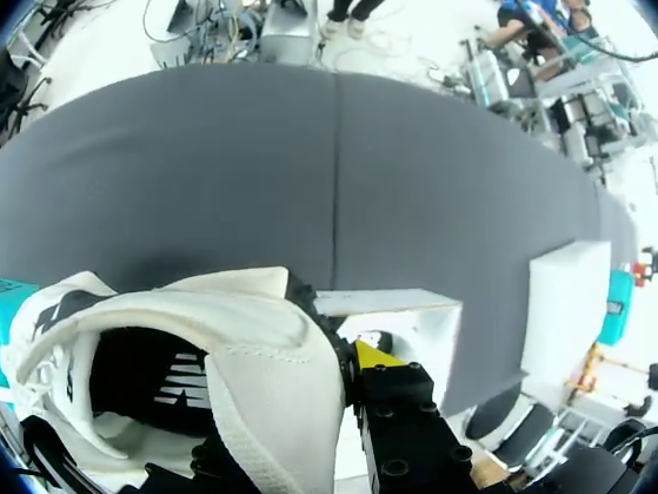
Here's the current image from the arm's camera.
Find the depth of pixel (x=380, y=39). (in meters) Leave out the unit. 1.159
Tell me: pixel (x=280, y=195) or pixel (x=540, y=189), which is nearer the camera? pixel (x=280, y=195)
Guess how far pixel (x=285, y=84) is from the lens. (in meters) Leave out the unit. 0.324
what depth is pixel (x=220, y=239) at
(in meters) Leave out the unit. 0.315
